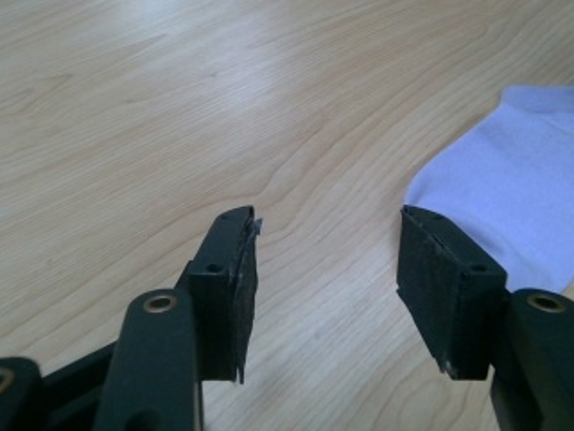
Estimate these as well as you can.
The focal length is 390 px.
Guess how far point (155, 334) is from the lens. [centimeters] Around 6.2 centimeters
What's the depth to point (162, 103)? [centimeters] Around 23.9 centimeters
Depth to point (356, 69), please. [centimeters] Around 25.6 centimeters
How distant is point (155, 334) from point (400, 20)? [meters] Around 0.298 meters
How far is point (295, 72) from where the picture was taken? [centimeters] Around 25.4 centimeters
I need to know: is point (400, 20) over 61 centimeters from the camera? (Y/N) N
